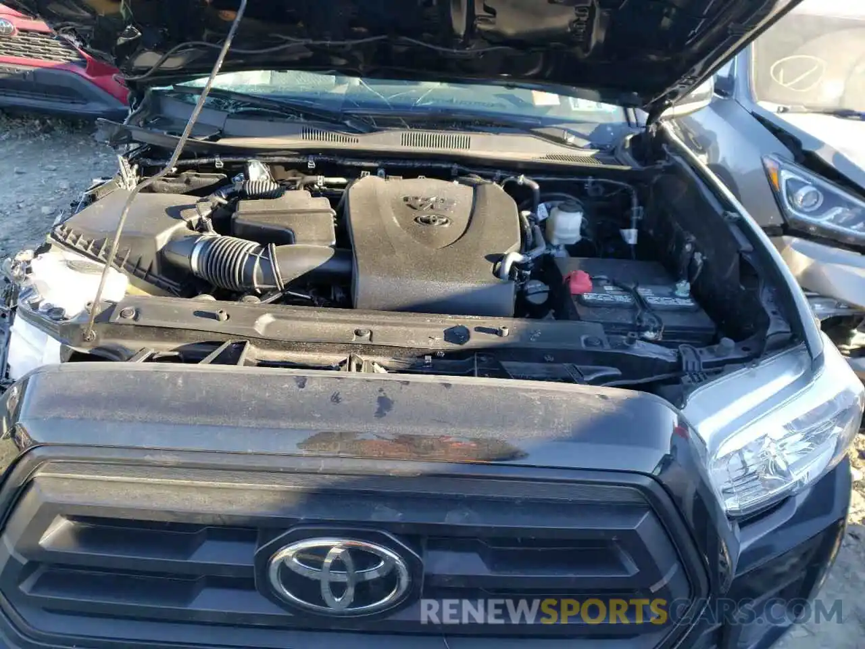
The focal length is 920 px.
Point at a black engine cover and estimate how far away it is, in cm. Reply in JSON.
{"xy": [431, 245], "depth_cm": 198.3}
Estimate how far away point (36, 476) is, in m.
1.42
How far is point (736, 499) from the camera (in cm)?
158.6
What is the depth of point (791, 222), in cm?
292.3
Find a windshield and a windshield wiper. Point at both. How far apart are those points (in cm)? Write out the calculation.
Windshield: at (428, 98), depth ≈ 243.8 cm
Windshield wiper: at (479, 124), depth ≈ 238.4 cm
Difference across the image ≈ 15.5 cm
Depth difference = 243.8 - 238.4 = 5.4 cm
Straight-line distance = √(difference across the image² + depth difference²) = √(15.5² + 5.4²) = 16.4 cm
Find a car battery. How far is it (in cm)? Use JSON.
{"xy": [623, 302], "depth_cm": 196.6}
